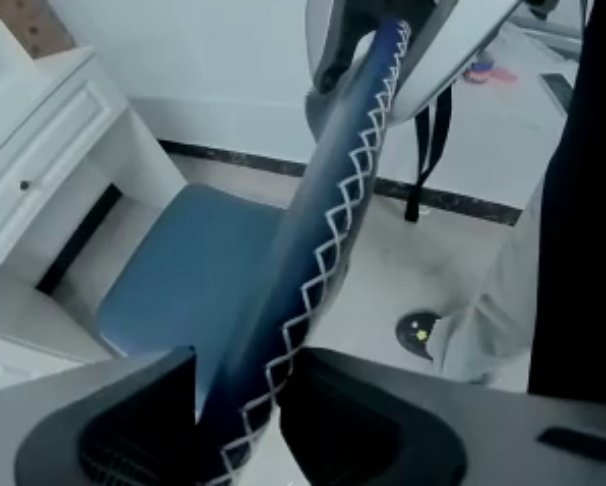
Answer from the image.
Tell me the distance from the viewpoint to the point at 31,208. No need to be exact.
That's 45 centimetres.
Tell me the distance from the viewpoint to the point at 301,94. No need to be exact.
That's 79 centimetres.
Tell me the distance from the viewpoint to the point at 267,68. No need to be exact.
That's 75 centimetres.
